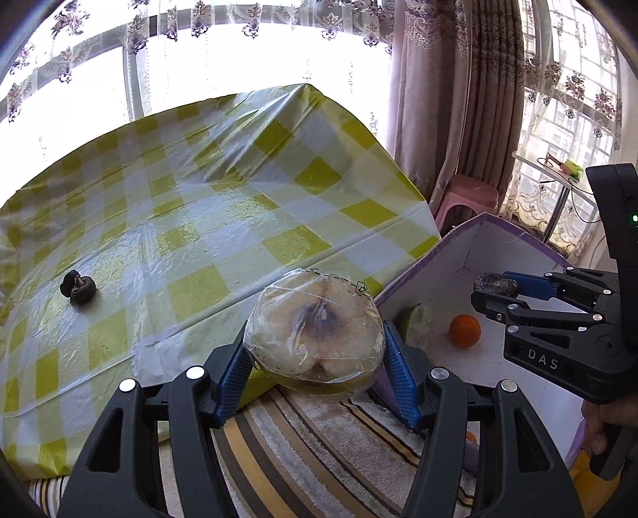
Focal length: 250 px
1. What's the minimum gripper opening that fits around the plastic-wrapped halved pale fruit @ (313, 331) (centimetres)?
6.1 cm.
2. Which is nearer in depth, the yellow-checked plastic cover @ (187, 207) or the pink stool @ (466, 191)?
The yellow-checked plastic cover.
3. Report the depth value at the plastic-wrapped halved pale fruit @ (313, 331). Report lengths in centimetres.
9.9 cm.
